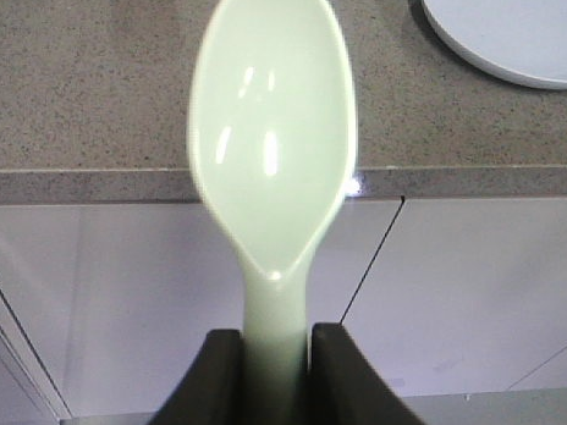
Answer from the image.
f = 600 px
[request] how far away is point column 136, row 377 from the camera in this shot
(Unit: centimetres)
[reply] 89.7cm
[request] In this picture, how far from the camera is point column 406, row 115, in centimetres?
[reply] 54.3cm
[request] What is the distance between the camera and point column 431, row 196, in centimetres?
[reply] 56.6cm
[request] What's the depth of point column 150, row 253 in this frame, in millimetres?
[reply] 593mm
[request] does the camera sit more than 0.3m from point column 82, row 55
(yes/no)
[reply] yes
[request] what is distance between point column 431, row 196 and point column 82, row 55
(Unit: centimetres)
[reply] 34.2cm
